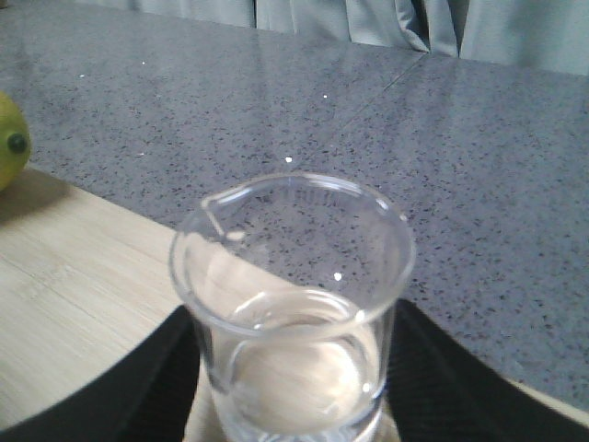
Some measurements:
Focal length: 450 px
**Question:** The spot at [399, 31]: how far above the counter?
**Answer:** 0.6 inches.

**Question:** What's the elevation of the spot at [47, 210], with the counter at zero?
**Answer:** 0.8 inches.

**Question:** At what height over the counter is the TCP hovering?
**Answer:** 1.6 inches.

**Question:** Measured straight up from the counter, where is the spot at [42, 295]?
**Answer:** 0.7 inches.

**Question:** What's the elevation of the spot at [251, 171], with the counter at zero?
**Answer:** 0.0 inches.

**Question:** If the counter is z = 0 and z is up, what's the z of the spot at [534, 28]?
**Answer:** 1.1 inches.

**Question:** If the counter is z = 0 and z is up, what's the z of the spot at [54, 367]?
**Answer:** 0.7 inches.

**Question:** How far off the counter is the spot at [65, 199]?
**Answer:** 0.8 inches.

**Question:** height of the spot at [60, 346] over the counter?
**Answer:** 0.7 inches.

